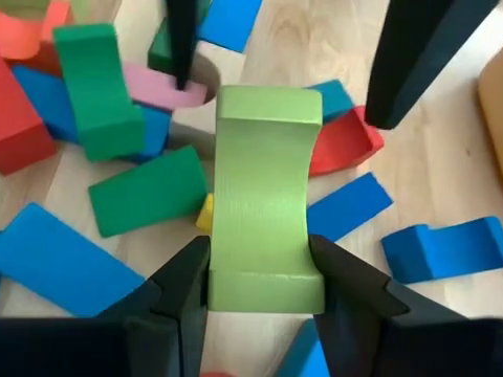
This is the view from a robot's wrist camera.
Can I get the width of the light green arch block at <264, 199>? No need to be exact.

0.03 m

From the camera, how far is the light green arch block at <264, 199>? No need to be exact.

0.10 m

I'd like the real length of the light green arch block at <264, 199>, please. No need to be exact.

0.06 m

